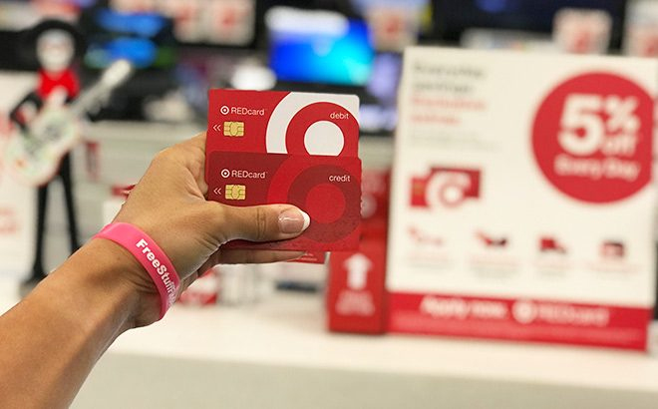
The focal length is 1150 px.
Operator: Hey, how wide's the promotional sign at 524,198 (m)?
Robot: 0.258
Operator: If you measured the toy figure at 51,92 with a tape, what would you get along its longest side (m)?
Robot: 0.250
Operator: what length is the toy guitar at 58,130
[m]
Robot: 0.156
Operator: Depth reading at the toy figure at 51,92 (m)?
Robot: 1.110
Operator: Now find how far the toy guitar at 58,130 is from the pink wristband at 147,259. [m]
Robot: 0.374
